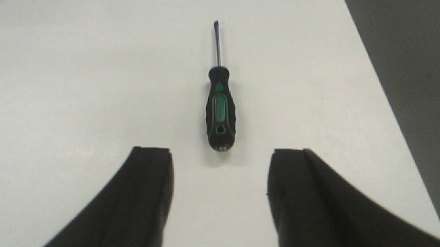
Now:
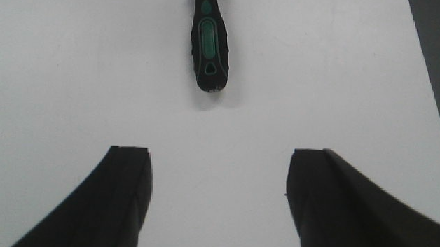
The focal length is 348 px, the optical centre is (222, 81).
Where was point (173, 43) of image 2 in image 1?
[191, 115]
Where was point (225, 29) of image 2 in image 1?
[233, 103]
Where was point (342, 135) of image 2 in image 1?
hidden
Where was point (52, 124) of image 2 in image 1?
[82, 175]
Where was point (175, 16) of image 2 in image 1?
[194, 96]
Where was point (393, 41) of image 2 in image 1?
[373, 119]
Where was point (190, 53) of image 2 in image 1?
[205, 121]
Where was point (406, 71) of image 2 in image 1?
[386, 142]
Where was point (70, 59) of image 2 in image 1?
[106, 124]
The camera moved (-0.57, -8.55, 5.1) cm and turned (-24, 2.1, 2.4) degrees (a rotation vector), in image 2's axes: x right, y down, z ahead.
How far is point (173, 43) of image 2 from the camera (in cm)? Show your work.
Match in image 1: (191, 115)
Lens distortion: small
Corrected for the turn = (191, 115) rotated by (24, -2.1, -2.4) degrees = (174, -33)
Disparity in y = -33 - 43 = -76 px
Pixels from centre = -33 - 81 = -114 px
Depth = (focal length * move down - pixels from centre * move ahead) / disparity = (348 * (-8.55) - (-114) * 5.1) / (-76) = (-2975.4 - (-581.4)) / (-76) = -2394 / (-76) = 31.5 cm
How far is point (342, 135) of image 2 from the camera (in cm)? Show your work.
Match in image 1: hidden, so can't triangulate
Depth by eye: about 28.7 cm
